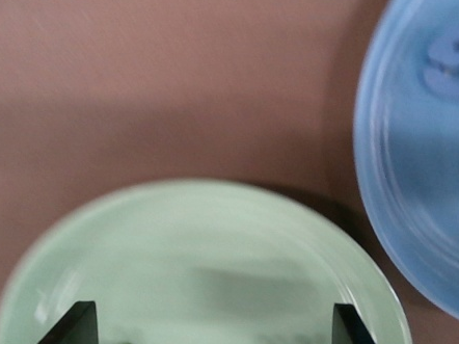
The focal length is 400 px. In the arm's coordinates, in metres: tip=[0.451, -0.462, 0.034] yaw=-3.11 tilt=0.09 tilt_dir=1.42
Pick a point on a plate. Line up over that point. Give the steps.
Plate: at (208, 275)
Going straight down, the gripper lands at: (220, 284)
Offset right in the picture ≈ -0.006 m
Offset up in the picture ≈ 0.004 m
Picture right, in the arm's axes = (cos(yaw), sin(yaw)) = (cos(-3.11), sin(-3.11)) = (-1.000, -0.032)
Picture up, in the arm's axes = (-sin(yaw), cos(yaw)) = (0.032, -1.000)
Move = offset right · picture right + offset up · picture up = -0.006 · (-1.000, -0.032) + 0.004 · (0.032, -1.000) = (0.006, -0.004) m
New position = tip + move = (0.451, -0.462) + (0.006, -0.004) = (0.457, -0.466) m
Distance to move = √(0.006² + (-0.004)²) = 0.007 m
Lined up to begin with (within 0.02 m)? 0.007 < 0.02, so yes
